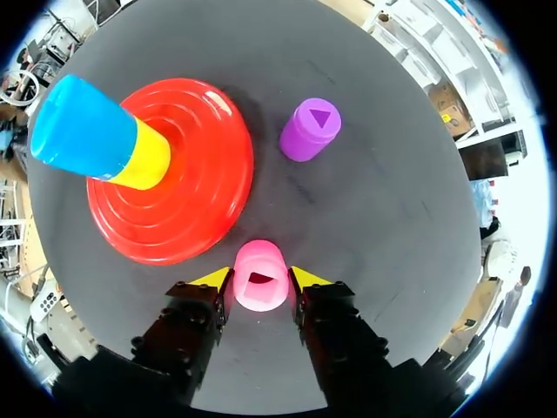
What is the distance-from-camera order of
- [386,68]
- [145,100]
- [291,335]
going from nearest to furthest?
[145,100] → [291,335] → [386,68]

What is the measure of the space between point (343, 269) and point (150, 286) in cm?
19.1

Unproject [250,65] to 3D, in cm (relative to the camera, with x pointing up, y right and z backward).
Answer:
(14.8, -1.9, -15.6)

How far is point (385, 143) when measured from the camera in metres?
0.168

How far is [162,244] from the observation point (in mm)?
123

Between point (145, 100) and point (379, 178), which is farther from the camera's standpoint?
point (379, 178)

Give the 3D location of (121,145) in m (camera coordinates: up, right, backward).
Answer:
(0.029, -0.075, -0.069)

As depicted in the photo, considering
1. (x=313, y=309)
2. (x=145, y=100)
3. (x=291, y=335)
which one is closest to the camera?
(x=313, y=309)

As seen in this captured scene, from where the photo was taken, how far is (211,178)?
0.128 m

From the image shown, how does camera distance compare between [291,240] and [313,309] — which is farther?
[291,240]

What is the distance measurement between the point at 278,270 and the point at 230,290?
0.030m

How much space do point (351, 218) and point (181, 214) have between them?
0.147m

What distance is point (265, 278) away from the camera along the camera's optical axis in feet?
0.332

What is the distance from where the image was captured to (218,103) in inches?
5.11

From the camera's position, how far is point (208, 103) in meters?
0.129

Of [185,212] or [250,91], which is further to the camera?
[250,91]

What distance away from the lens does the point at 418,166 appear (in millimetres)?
173

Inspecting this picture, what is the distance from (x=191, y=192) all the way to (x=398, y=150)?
0.720 ft

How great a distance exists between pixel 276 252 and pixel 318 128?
9.1cm

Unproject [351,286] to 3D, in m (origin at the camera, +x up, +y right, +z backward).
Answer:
(-0.085, 0.086, -0.161)

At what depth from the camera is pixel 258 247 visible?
0.132m

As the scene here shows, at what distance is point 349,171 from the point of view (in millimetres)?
163

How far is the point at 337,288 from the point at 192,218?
0.104m
